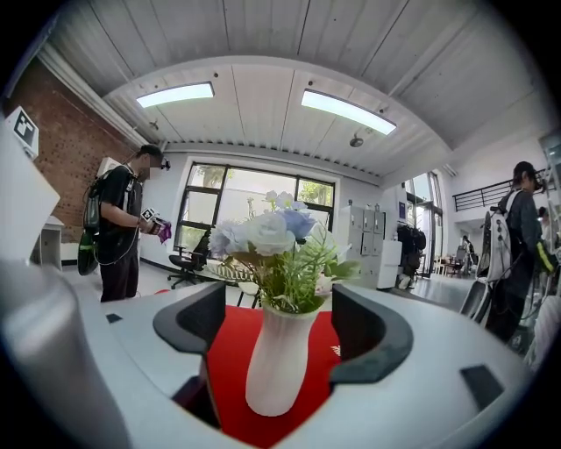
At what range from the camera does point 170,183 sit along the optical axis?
8.216 ft

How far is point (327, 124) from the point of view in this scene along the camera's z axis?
1.765m

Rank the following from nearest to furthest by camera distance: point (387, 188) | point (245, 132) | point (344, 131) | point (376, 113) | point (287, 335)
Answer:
point (287, 335) → point (376, 113) → point (344, 131) → point (245, 132) → point (387, 188)

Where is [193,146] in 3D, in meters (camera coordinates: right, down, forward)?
(-1.954, -1.710, 2.518)

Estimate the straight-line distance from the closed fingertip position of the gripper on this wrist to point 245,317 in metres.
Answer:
0.470

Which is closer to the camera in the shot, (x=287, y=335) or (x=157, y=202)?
(x=287, y=335)

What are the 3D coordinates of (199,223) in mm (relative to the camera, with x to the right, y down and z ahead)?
(-1814, 49, 2800)

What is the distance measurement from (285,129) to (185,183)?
253.9 centimetres

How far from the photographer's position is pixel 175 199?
2.499m

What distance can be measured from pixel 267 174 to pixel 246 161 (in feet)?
1.873

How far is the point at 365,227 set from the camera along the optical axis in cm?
230.8

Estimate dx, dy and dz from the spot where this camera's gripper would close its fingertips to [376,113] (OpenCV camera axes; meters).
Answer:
(1.107, -1.258, 0.927)

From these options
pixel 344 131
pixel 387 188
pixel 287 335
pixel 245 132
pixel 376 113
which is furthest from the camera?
pixel 387 188

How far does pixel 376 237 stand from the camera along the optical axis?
2304 millimetres

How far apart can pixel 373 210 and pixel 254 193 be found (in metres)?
2.631

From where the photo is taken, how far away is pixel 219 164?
2935 millimetres

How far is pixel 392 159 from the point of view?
208.3 cm

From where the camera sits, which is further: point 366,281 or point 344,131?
point 366,281

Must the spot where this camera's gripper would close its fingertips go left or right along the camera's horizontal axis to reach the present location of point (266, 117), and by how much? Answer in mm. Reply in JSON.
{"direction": "left", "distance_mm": 185}

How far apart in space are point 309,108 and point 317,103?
53.0cm

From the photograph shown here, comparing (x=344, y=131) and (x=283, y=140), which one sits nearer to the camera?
(x=344, y=131)

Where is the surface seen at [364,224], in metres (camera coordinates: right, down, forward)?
(1.671, 0.058, 2.316)

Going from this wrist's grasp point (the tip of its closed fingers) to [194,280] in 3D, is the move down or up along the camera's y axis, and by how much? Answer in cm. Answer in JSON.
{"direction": "down", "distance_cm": 103.0}

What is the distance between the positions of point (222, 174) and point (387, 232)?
13.545 ft

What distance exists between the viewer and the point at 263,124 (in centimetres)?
197.1

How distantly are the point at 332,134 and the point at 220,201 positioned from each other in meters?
2.629

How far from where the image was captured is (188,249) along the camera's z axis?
274.8 centimetres
